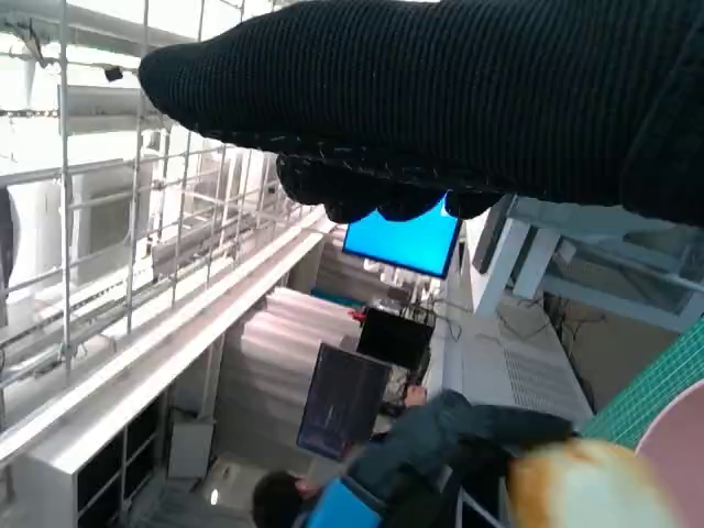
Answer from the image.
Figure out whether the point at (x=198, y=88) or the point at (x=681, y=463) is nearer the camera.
the point at (x=198, y=88)
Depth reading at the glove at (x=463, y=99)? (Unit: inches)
2.4 inches
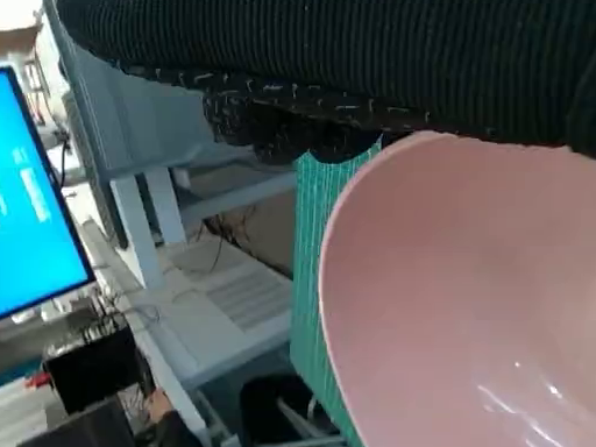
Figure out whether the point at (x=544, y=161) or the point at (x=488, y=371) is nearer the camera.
the point at (x=544, y=161)
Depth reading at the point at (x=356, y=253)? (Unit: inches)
7.2 inches
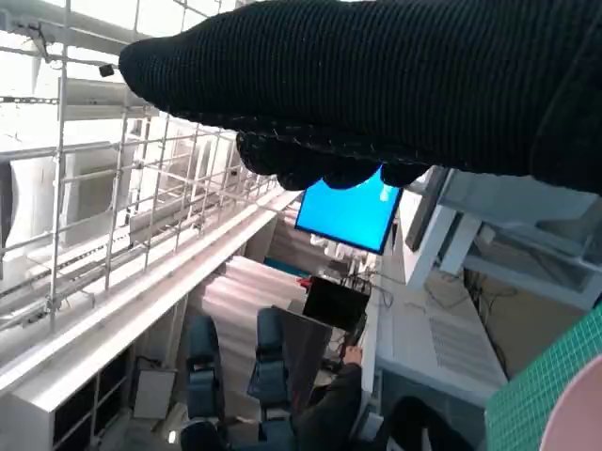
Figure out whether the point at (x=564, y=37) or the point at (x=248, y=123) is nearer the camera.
the point at (x=564, y=37)
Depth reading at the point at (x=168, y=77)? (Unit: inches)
2.8 inches
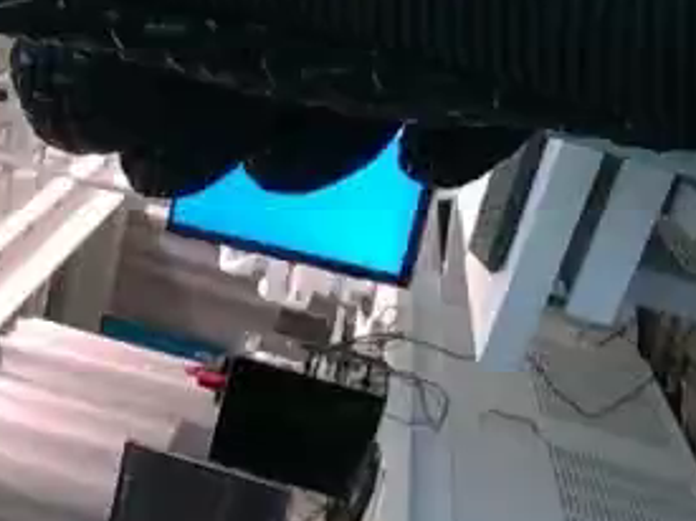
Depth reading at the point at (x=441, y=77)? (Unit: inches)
2.6 inches
